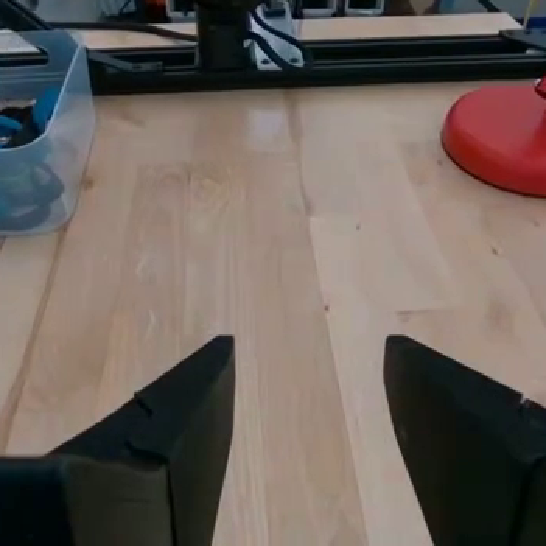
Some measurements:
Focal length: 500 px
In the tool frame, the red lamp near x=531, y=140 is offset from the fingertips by 21.5 cm right, 0.9 cm up and 33.2 cm forward.
